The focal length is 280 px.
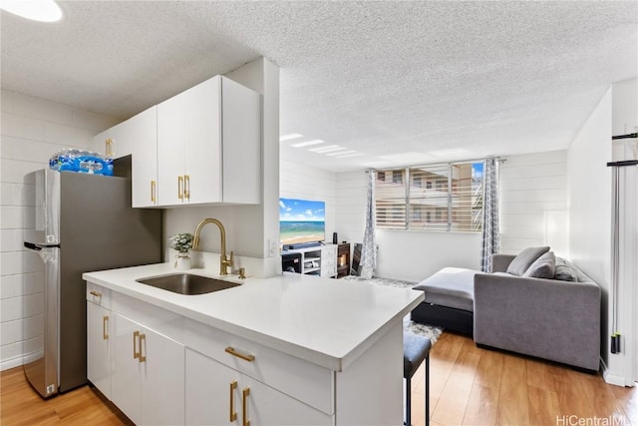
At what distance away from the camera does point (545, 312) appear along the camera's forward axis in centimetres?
243

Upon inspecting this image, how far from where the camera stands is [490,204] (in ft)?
15.1

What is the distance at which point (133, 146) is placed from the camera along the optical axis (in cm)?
218

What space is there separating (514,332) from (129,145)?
12.0 feet

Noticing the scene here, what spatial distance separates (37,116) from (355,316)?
10.1 feet

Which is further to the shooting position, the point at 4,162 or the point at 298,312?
the point at 4,162

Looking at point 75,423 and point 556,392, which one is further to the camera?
point 556,392

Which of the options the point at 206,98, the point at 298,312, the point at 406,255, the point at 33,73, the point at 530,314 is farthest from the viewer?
the point at 406,255

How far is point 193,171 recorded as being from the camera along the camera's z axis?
1751mm

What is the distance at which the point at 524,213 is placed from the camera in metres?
4.46

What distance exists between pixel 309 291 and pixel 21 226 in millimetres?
2575

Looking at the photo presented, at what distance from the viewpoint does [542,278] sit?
2543 millimetres

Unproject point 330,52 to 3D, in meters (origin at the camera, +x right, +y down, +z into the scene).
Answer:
(0.07, -0.99, 1.75)

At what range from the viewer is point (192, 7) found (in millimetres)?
1372

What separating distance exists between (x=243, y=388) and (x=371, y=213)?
5003 millimetres

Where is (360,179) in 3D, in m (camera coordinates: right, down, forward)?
(0.89, -0.73, 6.07)

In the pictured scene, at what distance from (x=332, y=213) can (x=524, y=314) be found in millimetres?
4199

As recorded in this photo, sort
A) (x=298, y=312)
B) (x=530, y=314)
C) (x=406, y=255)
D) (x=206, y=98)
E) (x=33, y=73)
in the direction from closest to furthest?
1. (x=298, y=312)
2. (x=206, y=98)
3. (x=33, y=73)
4. (x=530, y=314)
5. (x=406, y=255)

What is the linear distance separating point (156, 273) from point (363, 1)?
2.08 m

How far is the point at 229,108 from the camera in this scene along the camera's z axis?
166cm

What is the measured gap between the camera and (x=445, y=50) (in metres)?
1.73

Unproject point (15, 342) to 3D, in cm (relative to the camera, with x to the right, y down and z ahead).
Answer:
(-248, 106, 232)

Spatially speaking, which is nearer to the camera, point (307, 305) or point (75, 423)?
point (307, 305)
